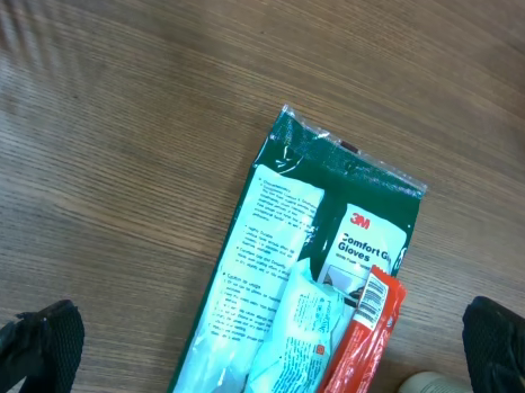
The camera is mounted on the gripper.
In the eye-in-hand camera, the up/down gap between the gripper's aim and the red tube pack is 108 millimeters down.
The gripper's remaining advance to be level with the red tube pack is 84 millimeters.
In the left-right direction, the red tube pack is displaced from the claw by 52 millimeters to the right.
